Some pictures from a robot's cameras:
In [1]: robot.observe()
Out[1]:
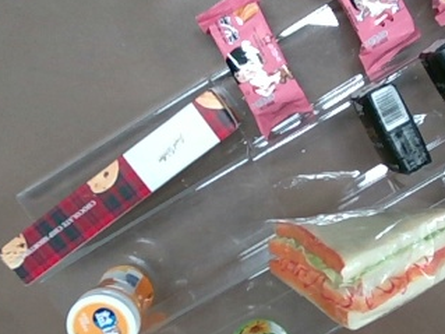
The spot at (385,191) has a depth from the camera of 55.7cm.
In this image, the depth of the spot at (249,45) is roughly 48.8cm.
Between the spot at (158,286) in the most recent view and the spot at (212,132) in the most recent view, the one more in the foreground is the spot at (212,132) in the most recent view.
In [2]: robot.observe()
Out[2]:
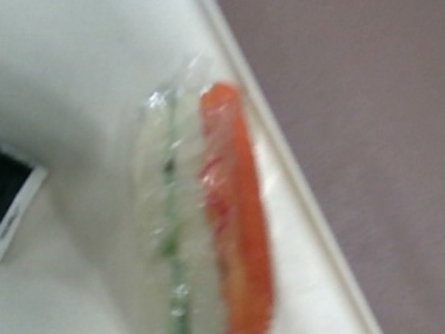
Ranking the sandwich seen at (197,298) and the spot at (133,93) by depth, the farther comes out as the spot at (133,93).
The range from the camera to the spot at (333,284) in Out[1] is 31.9cm.
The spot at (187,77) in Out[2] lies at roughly 25.1cm from the camera.
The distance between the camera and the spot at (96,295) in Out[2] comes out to 25.0cm.
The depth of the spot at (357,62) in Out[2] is 25.2cm.
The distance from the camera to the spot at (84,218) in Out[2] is 25.0cm.
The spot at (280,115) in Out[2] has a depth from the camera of 25.2cm.
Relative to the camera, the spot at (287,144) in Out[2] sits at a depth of 25.1cm.
